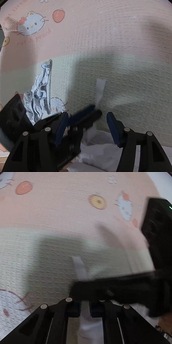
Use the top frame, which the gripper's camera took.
Which is the more faraway one, the surface at <51, 65> or the surface at <153, 52>? Answer: The surface at <51, 65>.
Please tell me the depth of the surface at <153, 55> as seen from the camera. No need to be exact. Answer: About 0.07m.
0.5m: is the surface at <26, 58> farther than that from the camera? Answer: No.
